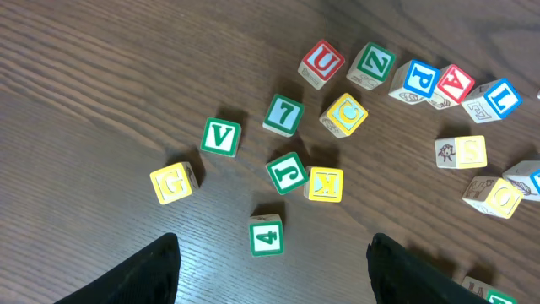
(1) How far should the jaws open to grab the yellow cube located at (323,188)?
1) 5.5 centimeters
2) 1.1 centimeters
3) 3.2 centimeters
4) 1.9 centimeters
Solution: 3
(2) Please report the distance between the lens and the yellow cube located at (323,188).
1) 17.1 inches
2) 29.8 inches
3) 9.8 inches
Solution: 3
